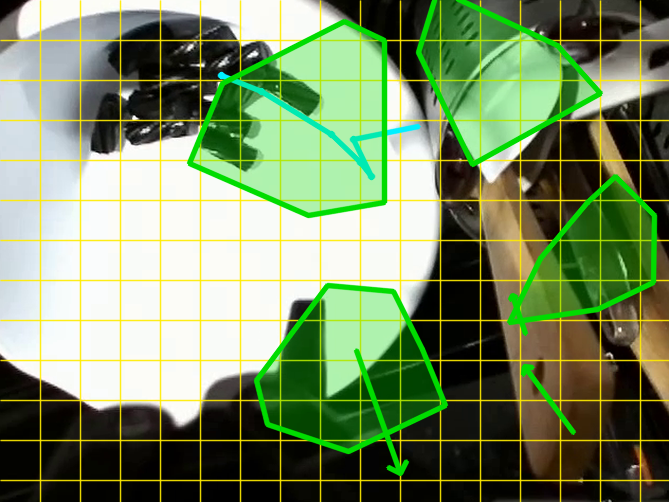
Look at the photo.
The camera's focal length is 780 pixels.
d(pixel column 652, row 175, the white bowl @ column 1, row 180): 36.0 centimeters
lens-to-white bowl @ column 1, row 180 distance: 46.5 centimeters
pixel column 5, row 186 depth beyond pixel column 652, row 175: 11.7 centimeters
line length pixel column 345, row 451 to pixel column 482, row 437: 34.7 centimeters
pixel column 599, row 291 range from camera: 31.9 centimeters
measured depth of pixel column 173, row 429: 11.3 centimeters
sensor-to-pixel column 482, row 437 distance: 42.7 centimeters
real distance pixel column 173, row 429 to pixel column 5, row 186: 40.0 centimeters
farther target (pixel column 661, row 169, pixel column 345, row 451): pixel column 661, row 169
